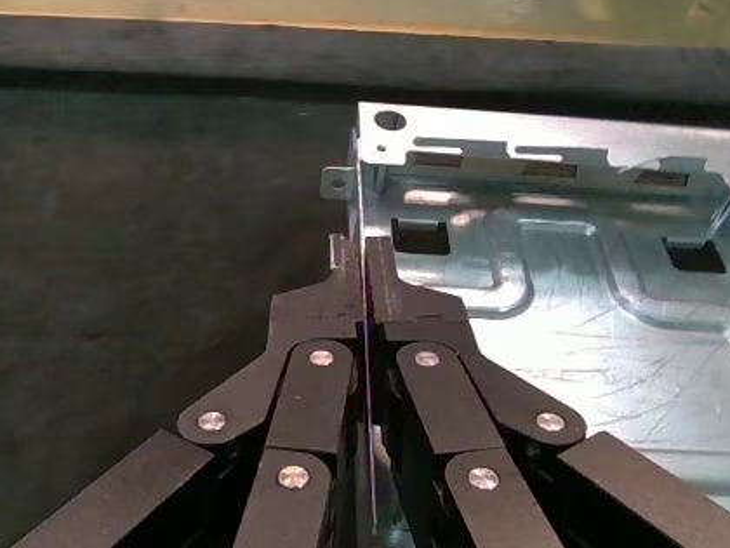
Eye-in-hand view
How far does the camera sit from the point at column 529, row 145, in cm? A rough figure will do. 18
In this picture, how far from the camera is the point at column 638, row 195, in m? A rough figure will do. 0.19
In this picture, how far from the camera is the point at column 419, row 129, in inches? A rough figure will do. 7
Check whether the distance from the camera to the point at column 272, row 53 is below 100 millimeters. no
